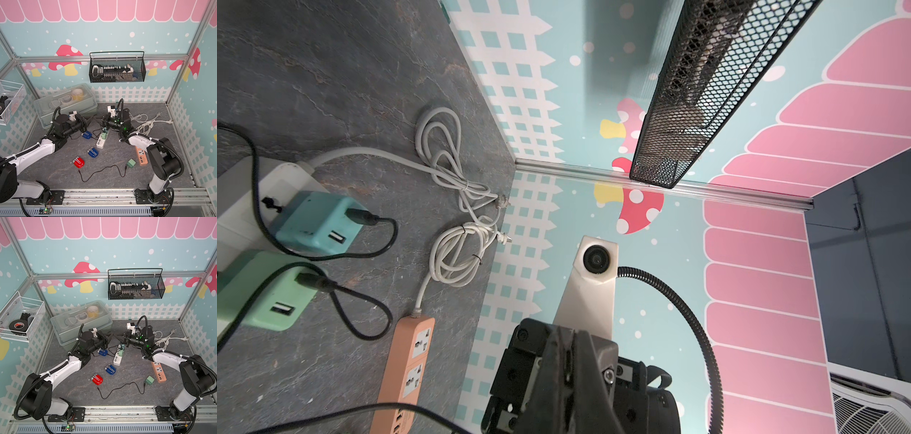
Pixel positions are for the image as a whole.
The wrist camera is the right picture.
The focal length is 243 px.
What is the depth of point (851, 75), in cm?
40.8
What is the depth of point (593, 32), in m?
0.411
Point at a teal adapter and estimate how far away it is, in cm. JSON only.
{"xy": [318, 221], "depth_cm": 17.3}
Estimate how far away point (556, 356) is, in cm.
7.8
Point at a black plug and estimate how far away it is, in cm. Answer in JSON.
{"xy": [357, 216], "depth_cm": 18.7}
